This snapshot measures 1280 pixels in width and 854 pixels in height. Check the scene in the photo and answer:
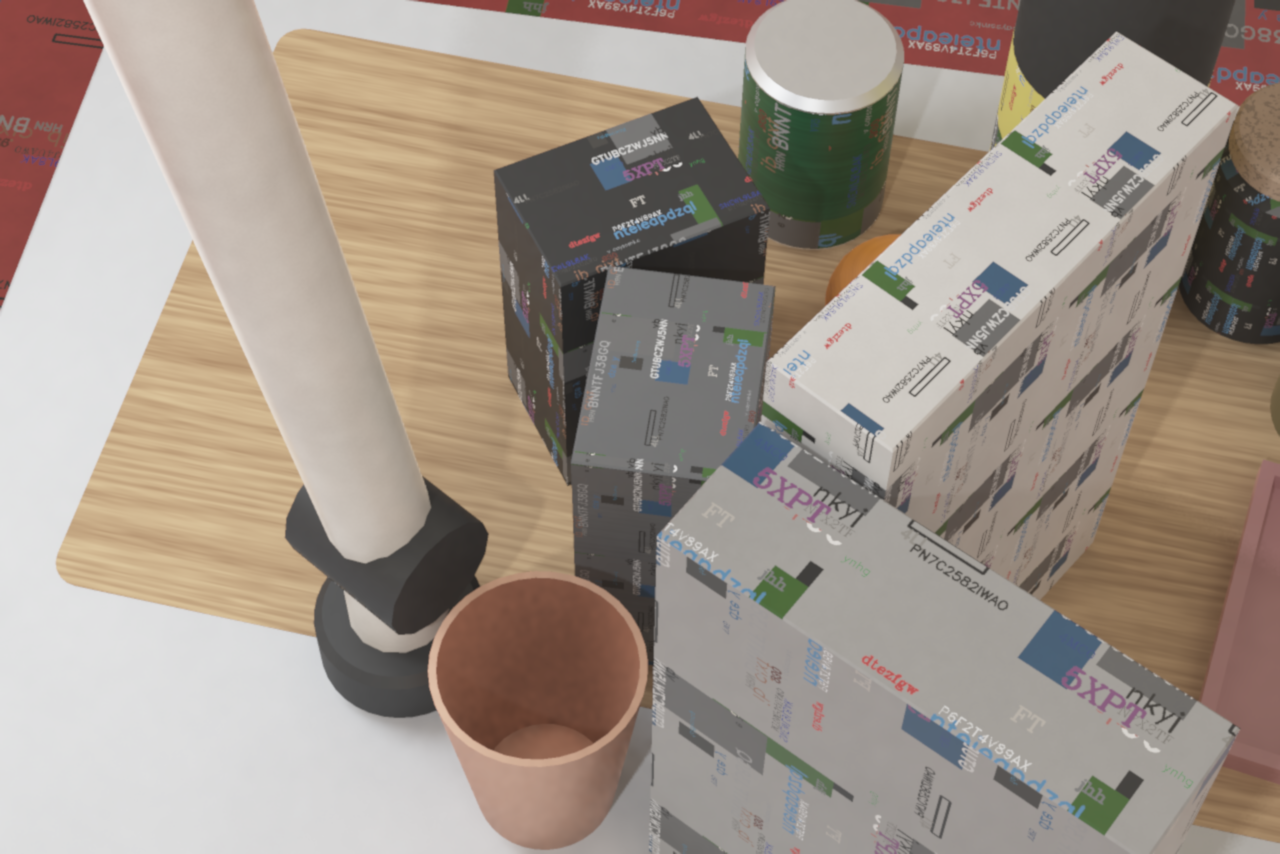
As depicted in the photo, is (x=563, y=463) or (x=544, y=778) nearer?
(x=544, y=778)

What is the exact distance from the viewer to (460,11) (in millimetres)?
1240

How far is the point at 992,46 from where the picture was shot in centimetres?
215.0

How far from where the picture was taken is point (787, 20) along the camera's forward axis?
108.8cm

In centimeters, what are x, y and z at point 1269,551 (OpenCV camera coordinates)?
(28.6, 5.6, 105.6)

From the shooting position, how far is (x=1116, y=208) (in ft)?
2.573

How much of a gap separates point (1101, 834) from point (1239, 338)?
1.582 ft

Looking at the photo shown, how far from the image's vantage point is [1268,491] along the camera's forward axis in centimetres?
106.2

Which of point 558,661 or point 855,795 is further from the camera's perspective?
point 558,661

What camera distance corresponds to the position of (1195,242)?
3.614 feet

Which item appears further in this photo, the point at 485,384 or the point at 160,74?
the point at 485,384

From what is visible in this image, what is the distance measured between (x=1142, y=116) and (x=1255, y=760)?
32.0 centimetres

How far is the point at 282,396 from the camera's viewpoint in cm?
80.4

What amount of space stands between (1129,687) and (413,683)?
0.367 metres

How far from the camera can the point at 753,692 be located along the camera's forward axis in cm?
77.7

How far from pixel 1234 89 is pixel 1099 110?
138.4 centimetres

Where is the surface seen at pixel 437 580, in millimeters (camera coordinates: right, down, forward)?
(-82, 62, 937)

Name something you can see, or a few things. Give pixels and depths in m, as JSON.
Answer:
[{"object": "can", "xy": [820, 118], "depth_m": 1.066}]
